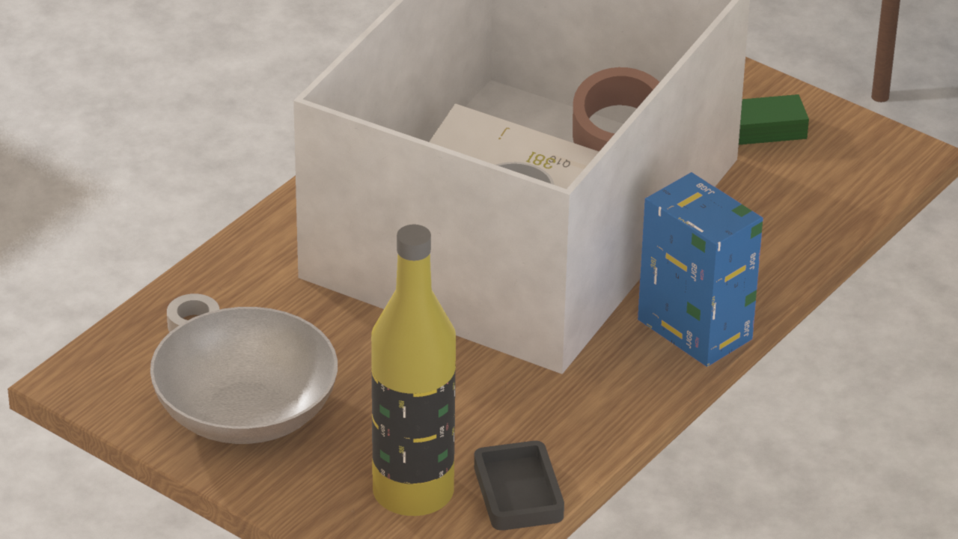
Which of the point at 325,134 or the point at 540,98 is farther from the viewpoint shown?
the point at 540,98

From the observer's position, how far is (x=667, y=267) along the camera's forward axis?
10.339ft

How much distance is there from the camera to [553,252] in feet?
10.090

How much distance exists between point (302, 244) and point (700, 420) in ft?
4.511

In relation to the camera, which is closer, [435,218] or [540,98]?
[435,218]

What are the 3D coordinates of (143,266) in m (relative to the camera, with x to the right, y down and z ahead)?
(-0.491, -0.004, 4.752)

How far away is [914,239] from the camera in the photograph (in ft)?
15.843

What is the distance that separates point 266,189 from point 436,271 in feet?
5.776

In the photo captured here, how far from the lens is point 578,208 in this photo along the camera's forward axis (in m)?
3.055

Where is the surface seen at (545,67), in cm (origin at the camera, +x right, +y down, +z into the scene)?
(7.1, -21.7, 348.8)

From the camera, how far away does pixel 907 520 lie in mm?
4354

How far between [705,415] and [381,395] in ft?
5.379

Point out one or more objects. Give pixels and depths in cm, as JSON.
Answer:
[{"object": "bowl", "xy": [244, 373], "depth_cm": 314.6}, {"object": "tray", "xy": [519, 485], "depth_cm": 303.2}]

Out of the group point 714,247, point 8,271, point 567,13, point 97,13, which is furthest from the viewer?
point 97,13

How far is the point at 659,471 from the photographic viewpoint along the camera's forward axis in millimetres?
4422

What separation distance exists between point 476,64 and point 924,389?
51.34 inches

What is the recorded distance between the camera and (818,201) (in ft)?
11.097

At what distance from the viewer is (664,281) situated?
316.5 centimetres
